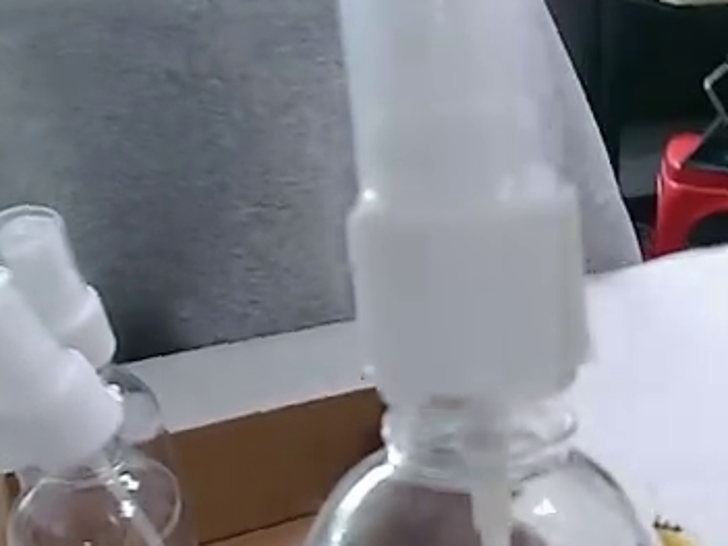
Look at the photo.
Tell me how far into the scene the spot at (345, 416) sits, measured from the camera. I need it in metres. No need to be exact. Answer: Roughly 0.36 metres.
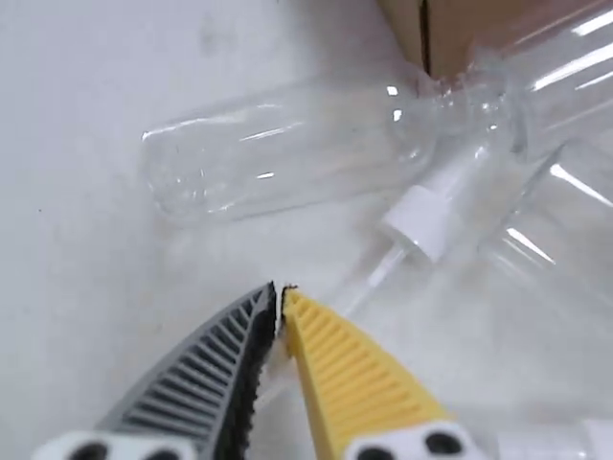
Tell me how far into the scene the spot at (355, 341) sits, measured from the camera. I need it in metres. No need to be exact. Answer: Roughly 0.11 metres.
